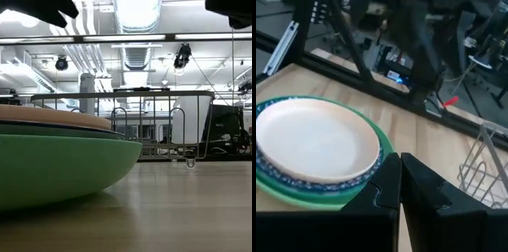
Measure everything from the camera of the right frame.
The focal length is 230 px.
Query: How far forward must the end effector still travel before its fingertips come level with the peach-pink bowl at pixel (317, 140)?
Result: approx. 21.0 centimeters
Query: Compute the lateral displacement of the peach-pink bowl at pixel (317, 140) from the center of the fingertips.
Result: 11.0 centimeters left
